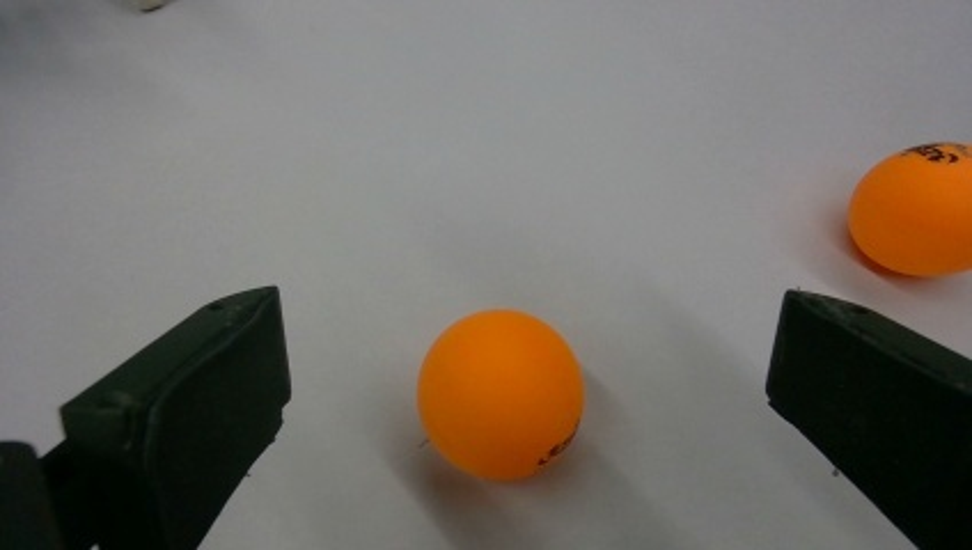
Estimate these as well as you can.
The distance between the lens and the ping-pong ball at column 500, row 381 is eleven centimetres.
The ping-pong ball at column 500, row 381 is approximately four centimetres in width.
